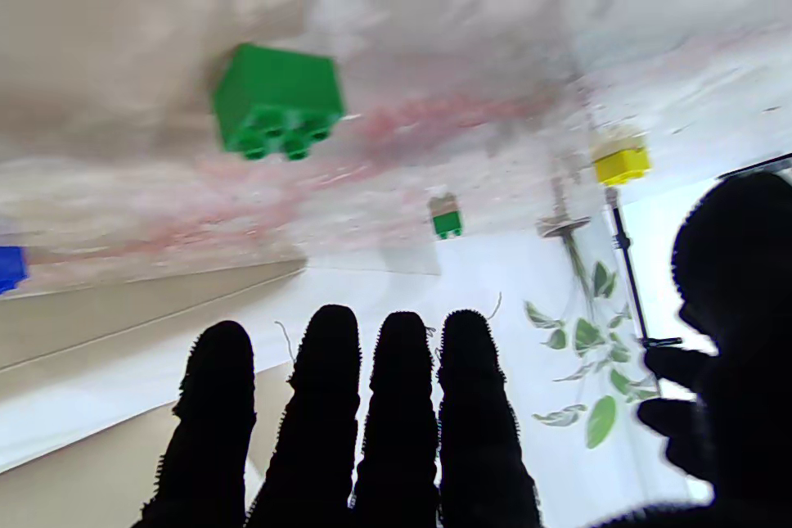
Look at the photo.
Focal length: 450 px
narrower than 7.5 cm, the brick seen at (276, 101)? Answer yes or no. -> Yes.
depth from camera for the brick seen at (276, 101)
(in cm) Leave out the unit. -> 13.0
